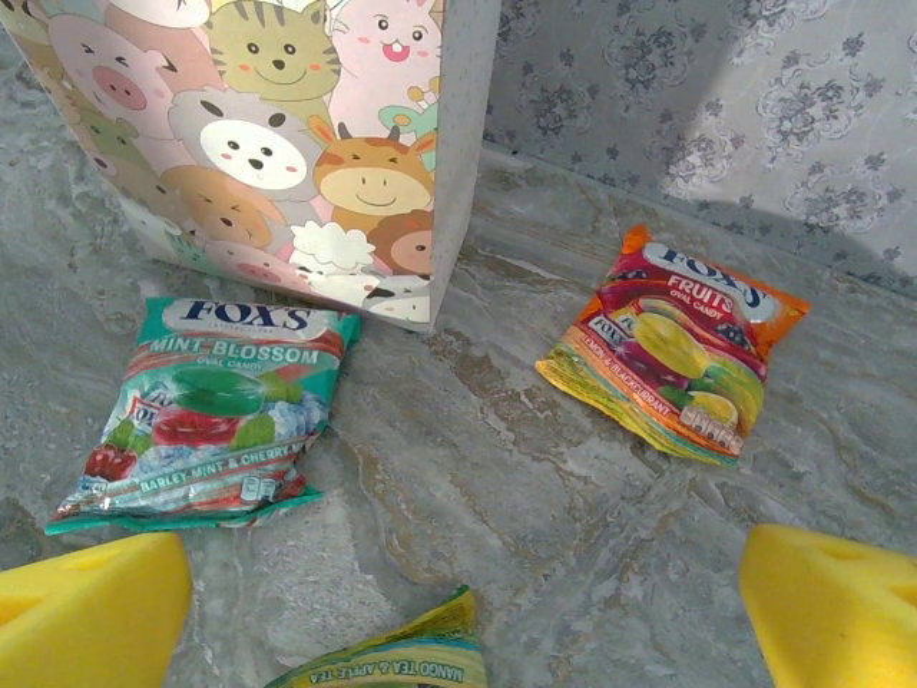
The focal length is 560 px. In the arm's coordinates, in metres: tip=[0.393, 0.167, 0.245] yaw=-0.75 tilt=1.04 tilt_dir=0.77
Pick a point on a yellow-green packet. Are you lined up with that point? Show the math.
Yellow-green packet: at (387, 662)
Spot straight below the gripper: (433, 661)
Offset right in the image ≈ -0.021 m
Offset up in the image ≈ 0.000 m
Image right, in the arm's axes = (cos(yaw), sin(yaw)) = (cos(-0.75), sin(-0.75)) = (0.732, -0.682)
Image up, in the arm's axes = (-sin(yaw), cos(yaw)) = (0.682, 0.732)
Move = offset right * image right + offset up * image up = -0.021 * (0.732, -0.682) + 0.000 * (0.682, 0.732) = (-0.015, 0.014) m
Target = tip + move = (0.393, 0.167) + (-0.015, 0.014) = (0.378, 0.181) m
Length of the move = sqrt((-0.015)^2 + 0.014^2) = 0.021 m
Lined up (within 0.02 m)? 0.021 >= 0.02, so no
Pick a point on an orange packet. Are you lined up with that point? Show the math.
Orange packet: at (674, 344)
Spot straight below the gripper: (433, 661)
Offset right in the image ≈ 0.148 m
Offset up in the image ≈ 0.173 m
Image right, in the arm's axes = (cos(yaw), sin(yaw)) = (cos(-0.75), sin(-0.75)) = (0.732, -0.682)
Image up, in the arm's axes = (-sin(yaw), cos(yaw)) = (0.682, 0.732)
Move = offset right * image right + offset up * image up = 0.148 * (0.732, -0.682) + 0.173 * (0.682, 0.732) = (0.226, 0.026) m
Target = tip + move = (0.393, 0.167) + (0.226, 0.026) = (0.619, 0.193) m
Length of the move = sqrt(0.226^2 + 0.026^2) = 0.227 m
Lined up (within 0.02 m)? 0.227 >= 0.02, so no
